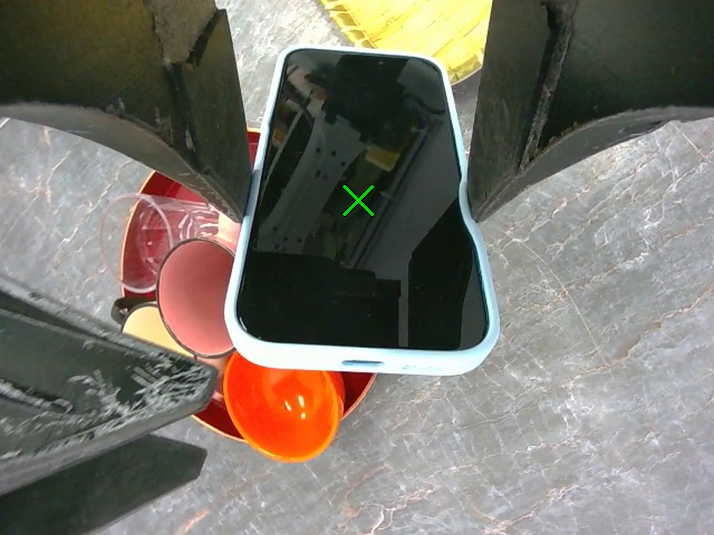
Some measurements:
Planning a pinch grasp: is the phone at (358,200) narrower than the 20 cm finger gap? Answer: Yes
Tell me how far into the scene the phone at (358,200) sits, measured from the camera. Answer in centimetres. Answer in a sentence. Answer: It's roughly 14.0 cm from the lens.
